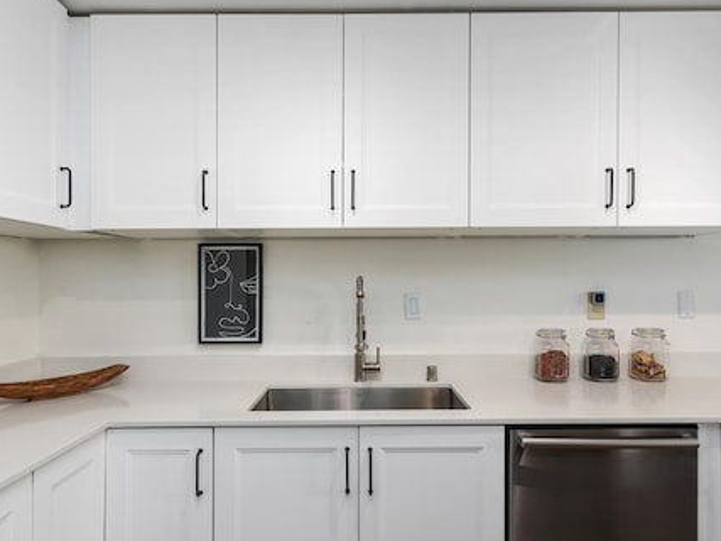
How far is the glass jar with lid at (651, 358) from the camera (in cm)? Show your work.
Edge pixels: (648, 327), (648, 382)
Real size ≈ 21.9 cm
Apparent size = 382 − 327 = 55 px
Focal length ≈ 560 px
Distance = focal length × real size / apparent size = 560 × 21.9 / 55 = 223.0 cm
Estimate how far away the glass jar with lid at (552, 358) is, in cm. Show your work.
Edge pixels: (552, 328), (551, 383)
Real size ≈ 21.5 cm
Apparent size = √((552 − 551)² + (383 − 328)²) = 55 px
Distance = focal length × real size / apparent size = 560 × 21.5 / 55 = 218.9 cm
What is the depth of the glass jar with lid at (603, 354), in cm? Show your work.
Edge pixels: (600, 327), (600, 381)
Real size ≈ 21.6 cm
Apparent size = 381 − 327 = 54 px
Distance = focal length × real size / apparent size = 560 × 21.6 / 54 = 224.0 cm
